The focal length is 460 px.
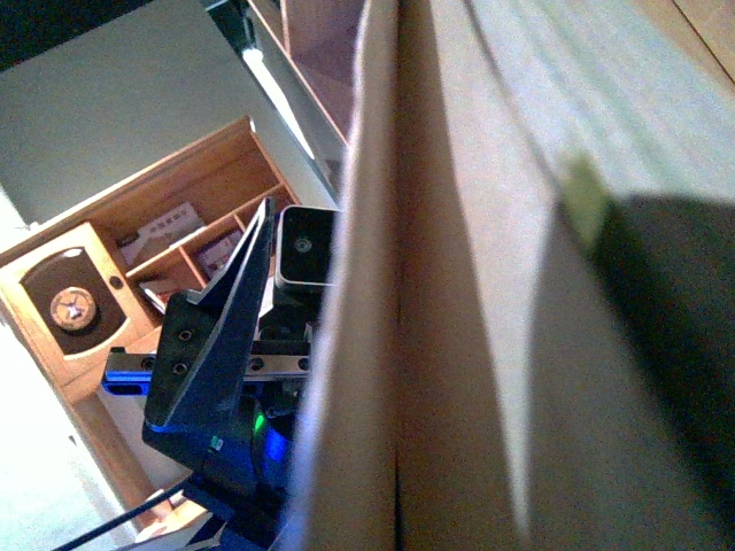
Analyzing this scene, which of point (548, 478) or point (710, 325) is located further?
point (710, 325)

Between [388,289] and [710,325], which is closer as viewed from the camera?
[388,289]

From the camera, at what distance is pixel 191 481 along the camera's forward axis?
0.22 metres

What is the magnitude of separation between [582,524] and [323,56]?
35.29 inches

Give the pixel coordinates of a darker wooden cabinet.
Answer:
(173,251)

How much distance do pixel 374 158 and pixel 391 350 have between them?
4.3 centimetres

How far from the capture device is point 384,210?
0.10m

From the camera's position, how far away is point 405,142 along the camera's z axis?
0.373 feet

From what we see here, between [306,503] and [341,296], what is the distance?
0.116 feet

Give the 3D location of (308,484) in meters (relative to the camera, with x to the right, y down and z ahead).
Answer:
(-0.009, 0.029, 0.065)

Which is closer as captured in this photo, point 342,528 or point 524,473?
point 342,528

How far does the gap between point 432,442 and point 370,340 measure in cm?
2.3

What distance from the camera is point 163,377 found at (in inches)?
7.12

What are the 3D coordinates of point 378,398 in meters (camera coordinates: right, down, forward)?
(0.002, 0.021, 0.082)

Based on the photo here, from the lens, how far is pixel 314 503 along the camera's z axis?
6.2 centimetres

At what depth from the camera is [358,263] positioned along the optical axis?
0.291ft

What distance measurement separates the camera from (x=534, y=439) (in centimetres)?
9.1

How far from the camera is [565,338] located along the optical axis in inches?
4.15
